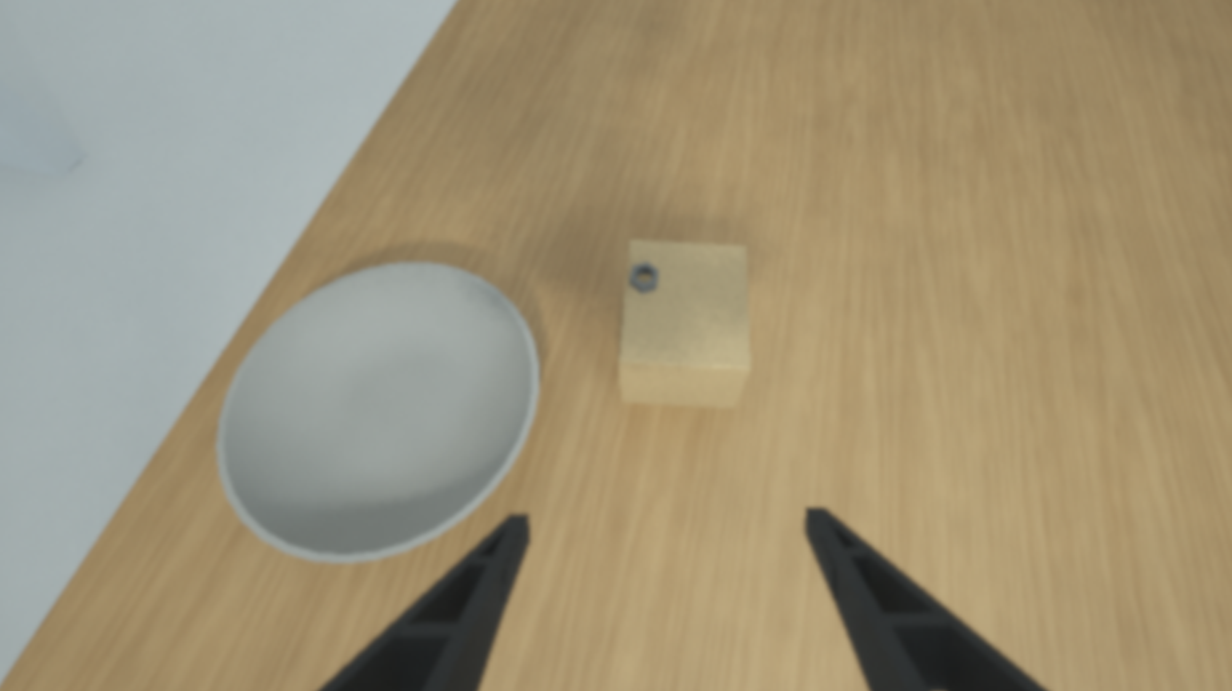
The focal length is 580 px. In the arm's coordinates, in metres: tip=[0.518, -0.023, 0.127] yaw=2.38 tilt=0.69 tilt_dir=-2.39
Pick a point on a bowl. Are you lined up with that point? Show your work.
Bowl: pixel (377, 412)
Where the gripper would land if lowered straight down: (654, 576)
Error right in the picture ≈ -0.140 m
Error up in the picture ≈ 0.077 m
Picture right, in the arm's axes = (cos(yaw), sin(yaw)) = (cos(2.38), sin(2.38)) = (-0.724, 0.690)
Picture up, in the arm's axes = (-sin(yaw), cos(yaw)) = (-0.690, -0.724)
Move = error right × picture right + error up × picture up = -0.140 × (-0.724, 0.690) + 0.077 × (-0.690, -0.724) = (0.048, -0.152) m
Target = tip + move = (0.518, -0.023) + (0.048, -0.152) = (0.566, -0.175) m
Length of the move = √(0.048² + (-0.152)²) = 0.159 m
Lined up (within 0.02 m)? 0.159 ≥ 0.02, so no
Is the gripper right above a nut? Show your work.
Nut: pixel (644, 270)
Where the gripper would land if lowered straight down: (654, 576)
Error right in the picture ≈ -0.003 m
Error up in the picture ≈ 0.127 m
Picture right, in the arm's axes = (cos(yaw), sin(yaw)) = (cos(2.38), sin(2.38)) = (-0.724, 0.690)
Picture up, in the arm's axes = (-sin(yaw), cos(yaw)) = (-0.690, -0.724)
Move = error right × picture right + error up × picture up = -0.003 × (-0.724, 0.690) + 0.127 × (-0.690, -0.724) = (-0.085, -0.094) m
Target = tip + move = (0.518, -0.023) + (-0.085, -0.094) = (0.433, -0.117) m
Length of the move = √((-0.085)² + (-0.094)²) = 0.127 m
Lined up (within 0.02 m)? 0.127 ≥ 0.02, so no
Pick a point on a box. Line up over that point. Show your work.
Box: pixel (686, 326)
Where the gripper would land if lowered straight down: (654, 576)
Error right in the picture ≈ 0.016 m
Error up in the picture ≈ 0.098 m
Picture right, in the arm's axes = (cos(yaw), sin(yaw)) = (cos(2.38), sin(2.38)) = (-0.724, 0.690)
Picture up, in the arm's axes = (-sin(yaw), cos(yaw)) = (-0.690, -0.724)
Move = error right × picture right + error up × picture up = 0.016 × (-0.724, 0.690) + 0.098 × (-0.690, -0.724) = (-0.079, -0.060) m
Target = tip + move = (0.518, -0.023) + (-0.079, -0.060) = (0.439, -0.083) m
Length of the move = √((-0.079)² + (-0.060)²) = 0.099 m
Already lined up (within 0.02 m)? 0.099 ≥ 0.02, so no
